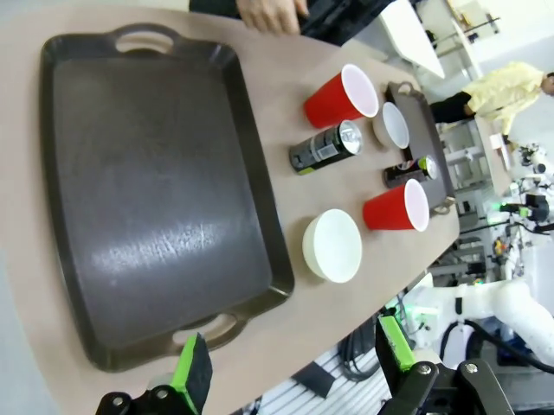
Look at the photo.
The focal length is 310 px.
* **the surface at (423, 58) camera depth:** 118 cm.
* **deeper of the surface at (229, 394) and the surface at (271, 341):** The surface at (271, 341).
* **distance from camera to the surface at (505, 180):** 201 cm.
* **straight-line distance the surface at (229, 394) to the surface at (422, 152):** 83 cm.
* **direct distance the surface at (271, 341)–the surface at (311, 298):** 10 cm.
